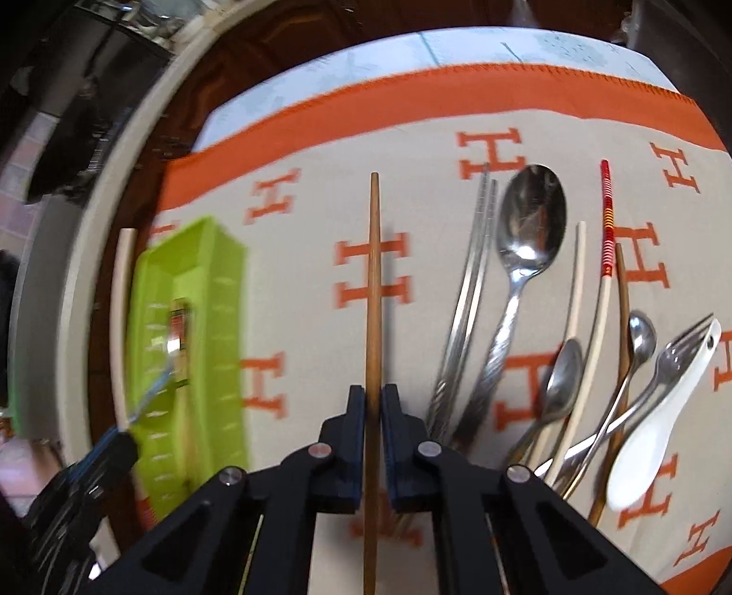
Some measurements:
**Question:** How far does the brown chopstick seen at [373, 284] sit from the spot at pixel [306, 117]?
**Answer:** About 20.7cm

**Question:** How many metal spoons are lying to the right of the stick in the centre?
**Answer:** There are three metal spoons to the right of the central stick.

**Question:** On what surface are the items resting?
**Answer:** A pale cloth with orange patterns

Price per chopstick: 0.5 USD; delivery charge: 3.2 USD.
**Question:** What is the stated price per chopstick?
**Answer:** The stated price per chopstick is 0.5 USD.

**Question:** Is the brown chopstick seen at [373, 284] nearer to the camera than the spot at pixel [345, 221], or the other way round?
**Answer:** The brown chopstick seen at [373, 284]

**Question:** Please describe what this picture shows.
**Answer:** A black gripper holds a thin brown stick above a patterned cloth on which spoons, a fork and chopsticks are laid out beside a green plastic container.

